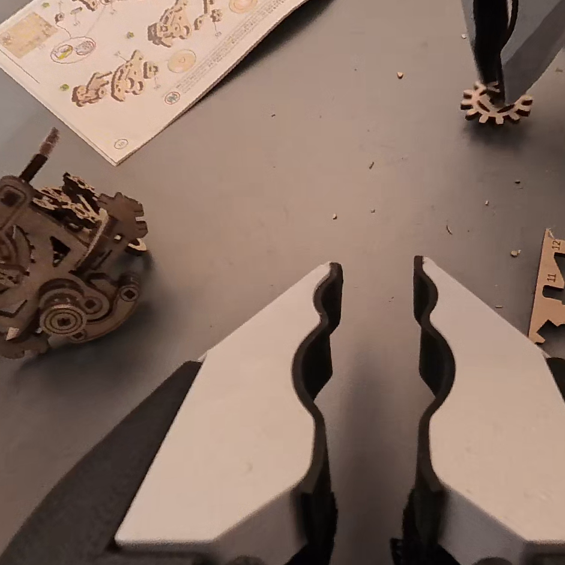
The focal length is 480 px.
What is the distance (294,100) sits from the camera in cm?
23.8

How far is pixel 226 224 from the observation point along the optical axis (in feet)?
0.699

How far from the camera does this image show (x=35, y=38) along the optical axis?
306mm

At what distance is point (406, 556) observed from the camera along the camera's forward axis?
5.33 inches

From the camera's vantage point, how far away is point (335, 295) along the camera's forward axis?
127 millimetres

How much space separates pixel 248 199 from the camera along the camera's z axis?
0.216 metres

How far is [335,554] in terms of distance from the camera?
0.467ft

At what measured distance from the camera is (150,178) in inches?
9.32

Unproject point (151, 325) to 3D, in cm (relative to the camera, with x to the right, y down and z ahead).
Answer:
(-4.7, 1.8, 19.9)

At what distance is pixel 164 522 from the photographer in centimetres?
6.9
